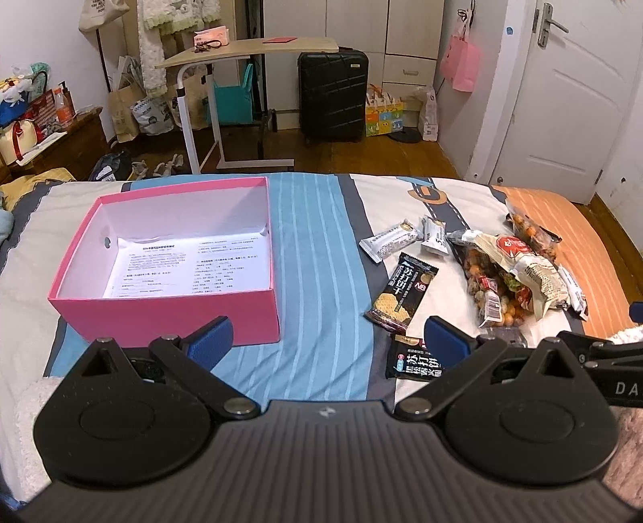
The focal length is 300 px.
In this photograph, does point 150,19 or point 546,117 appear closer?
point 150,19

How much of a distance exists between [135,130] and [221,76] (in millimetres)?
618

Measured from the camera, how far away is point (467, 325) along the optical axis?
367 millimetres

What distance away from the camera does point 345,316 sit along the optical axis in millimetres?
385

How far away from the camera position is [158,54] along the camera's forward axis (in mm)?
1003

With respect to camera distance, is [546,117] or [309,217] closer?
[309,217]

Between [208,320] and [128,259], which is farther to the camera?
[128,259]

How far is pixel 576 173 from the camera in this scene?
1.236m

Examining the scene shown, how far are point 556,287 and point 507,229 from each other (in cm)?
21.7

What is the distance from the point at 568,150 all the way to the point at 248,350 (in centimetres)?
174.0

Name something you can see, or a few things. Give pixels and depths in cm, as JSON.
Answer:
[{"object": "pink box", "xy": [169, 314], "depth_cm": 28.2}, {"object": "printed sheet", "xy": [189, 264], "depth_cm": 43.3}]

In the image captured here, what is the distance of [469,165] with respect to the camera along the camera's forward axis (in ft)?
4.473

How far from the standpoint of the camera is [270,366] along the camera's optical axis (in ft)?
1.089

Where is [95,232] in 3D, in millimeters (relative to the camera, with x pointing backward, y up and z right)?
(-369, 23, -361)

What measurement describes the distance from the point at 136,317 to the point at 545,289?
49.2 cm

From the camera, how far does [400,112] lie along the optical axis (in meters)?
1.681

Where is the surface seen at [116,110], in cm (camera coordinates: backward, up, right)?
(-131.7, 80.7, -123.3)

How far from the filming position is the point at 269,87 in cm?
156.3
